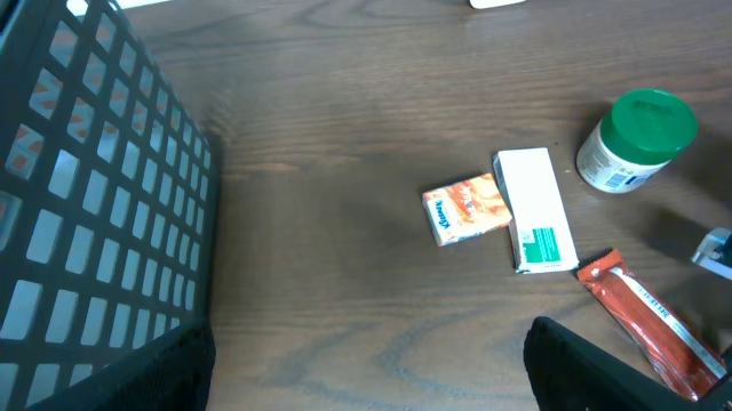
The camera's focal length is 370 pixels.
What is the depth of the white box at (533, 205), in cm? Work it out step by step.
Physical span: about 12.3 cm
Endpoints: (521, 150), (548, 270)
Apparent span = sqrt((548 - 521)^2 + (270 - 150)^2) = 123 px
Depth = focal length * physical span / apparent span = 370 * 12.3 / 123 = 37.0 cm
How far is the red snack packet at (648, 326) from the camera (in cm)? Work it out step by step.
Physical span: about 3.9 cm
Endpoints: (634, 340), (667, 308)
Apparent span = sqrt((667 - 634)^2 + (340 - 308)^2) = 46 px
Depth = focal length * physical span / apparent span = 370 * 3.9 / 46 = 31.4 cm
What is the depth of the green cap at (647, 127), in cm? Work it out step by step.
Physical span: about 6.9 cm
Endpoints: (619, 156), (677, 98)
Apparent span = sqrt((677 - 619)^2 + (156 - 98)^2) = 82 px
Depth = focal length * physical span / apparent span = 370 * 6.9 / 82 = 31.1 cm
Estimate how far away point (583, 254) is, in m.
0.357
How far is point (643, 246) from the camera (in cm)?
35.4
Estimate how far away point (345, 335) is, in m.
0.355
